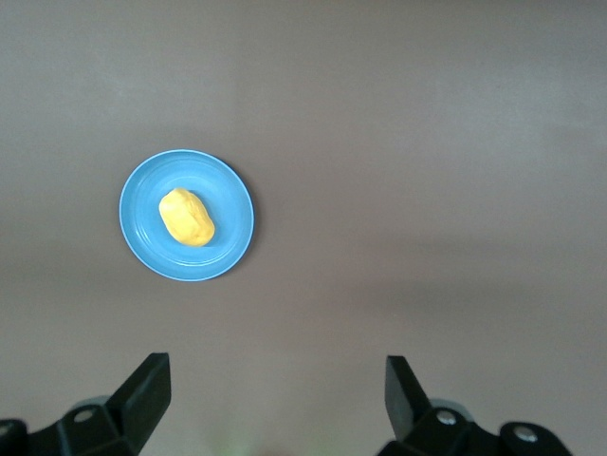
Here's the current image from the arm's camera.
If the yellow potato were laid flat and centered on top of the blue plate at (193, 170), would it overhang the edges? no
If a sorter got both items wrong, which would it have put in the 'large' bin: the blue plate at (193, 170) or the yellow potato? the yellow potato
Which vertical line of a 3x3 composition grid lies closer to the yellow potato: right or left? left
